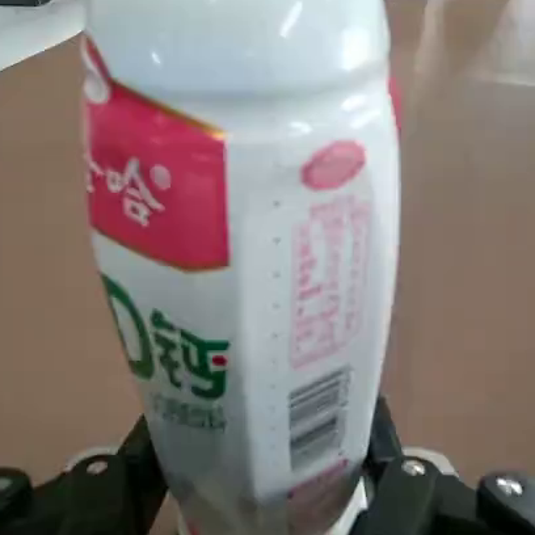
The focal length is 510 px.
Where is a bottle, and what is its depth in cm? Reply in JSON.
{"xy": [241, 154], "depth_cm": 6.6}
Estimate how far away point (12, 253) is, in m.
0.28
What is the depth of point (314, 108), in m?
0.07
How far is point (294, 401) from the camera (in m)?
0.09
